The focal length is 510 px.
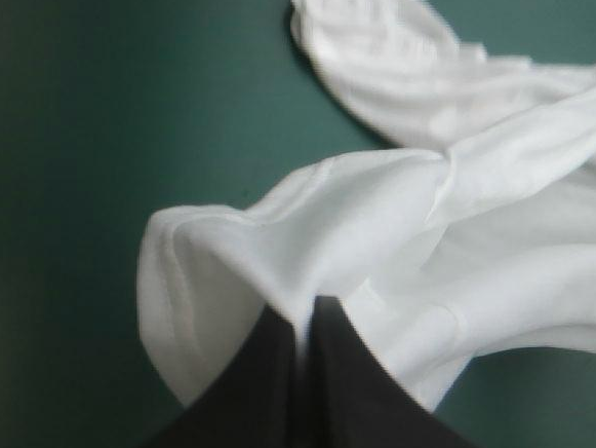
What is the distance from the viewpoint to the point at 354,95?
1.304 ft

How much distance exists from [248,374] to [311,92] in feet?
1.105

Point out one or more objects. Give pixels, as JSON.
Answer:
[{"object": "cloth", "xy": [389, 245]}]

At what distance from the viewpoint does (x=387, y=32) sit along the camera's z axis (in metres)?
0.413

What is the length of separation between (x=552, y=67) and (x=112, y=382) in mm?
438

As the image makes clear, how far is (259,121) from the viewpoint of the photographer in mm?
381

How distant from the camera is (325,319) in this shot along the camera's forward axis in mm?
103

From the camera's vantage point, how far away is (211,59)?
0.378 m

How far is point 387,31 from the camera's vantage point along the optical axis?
413 millimetres

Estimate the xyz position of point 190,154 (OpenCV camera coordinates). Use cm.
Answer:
(-7.7, -5.0, 36.4)

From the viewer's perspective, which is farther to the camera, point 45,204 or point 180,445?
point 45,204

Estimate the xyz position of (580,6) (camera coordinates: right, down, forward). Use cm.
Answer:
(27.3, -21.1, 48.5)

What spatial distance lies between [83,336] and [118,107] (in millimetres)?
156

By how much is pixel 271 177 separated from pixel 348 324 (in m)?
0.282

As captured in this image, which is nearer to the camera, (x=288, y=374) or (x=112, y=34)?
(x=288, y=374)

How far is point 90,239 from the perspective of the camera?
0.341 metres

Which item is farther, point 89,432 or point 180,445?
point 89,432

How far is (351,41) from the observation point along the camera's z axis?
40.5cm
